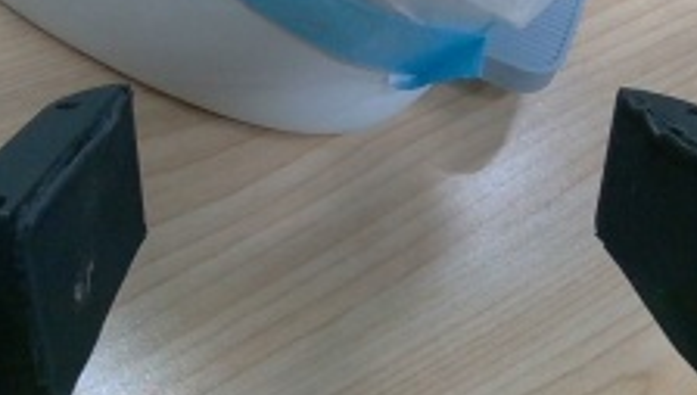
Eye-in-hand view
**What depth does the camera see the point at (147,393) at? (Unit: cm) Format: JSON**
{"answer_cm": 16.0}

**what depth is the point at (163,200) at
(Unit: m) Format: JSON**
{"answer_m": 0.185}

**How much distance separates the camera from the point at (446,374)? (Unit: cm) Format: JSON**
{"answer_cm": 18.0}

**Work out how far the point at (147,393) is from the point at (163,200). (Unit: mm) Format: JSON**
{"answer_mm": 51}

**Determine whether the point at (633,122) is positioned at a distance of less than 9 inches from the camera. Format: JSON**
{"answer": true}

